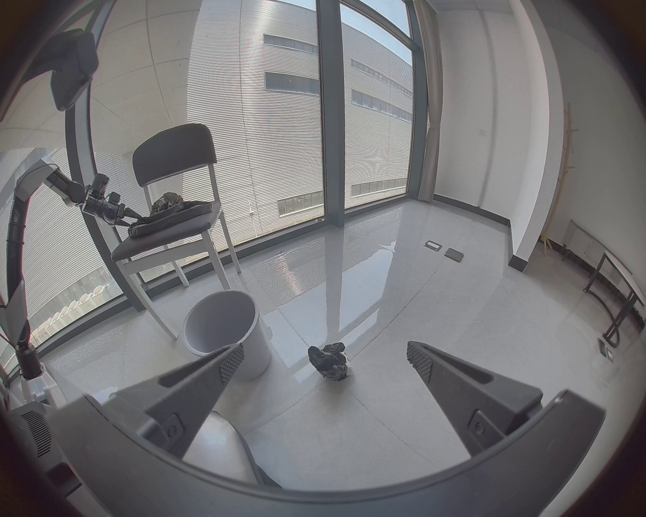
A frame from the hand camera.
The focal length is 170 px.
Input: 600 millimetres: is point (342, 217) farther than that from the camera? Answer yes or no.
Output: yes
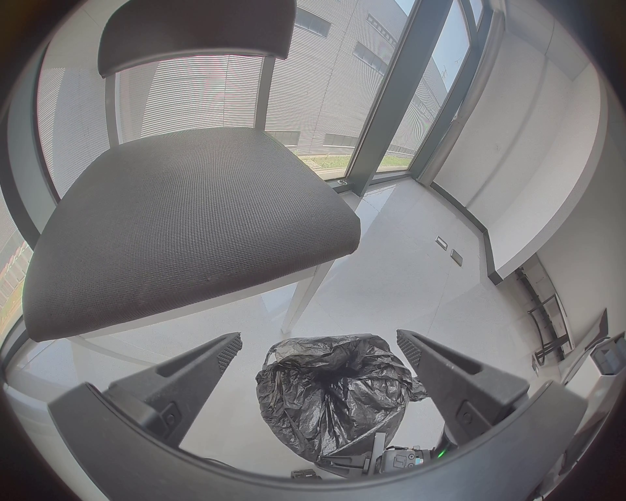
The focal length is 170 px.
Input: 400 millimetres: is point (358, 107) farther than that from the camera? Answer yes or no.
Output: yes
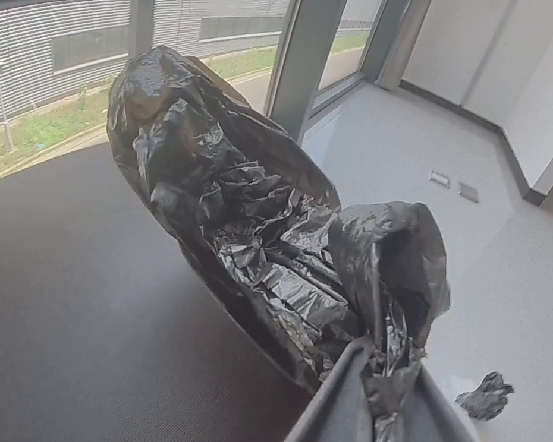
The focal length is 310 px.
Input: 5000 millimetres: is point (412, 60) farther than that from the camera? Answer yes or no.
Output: no
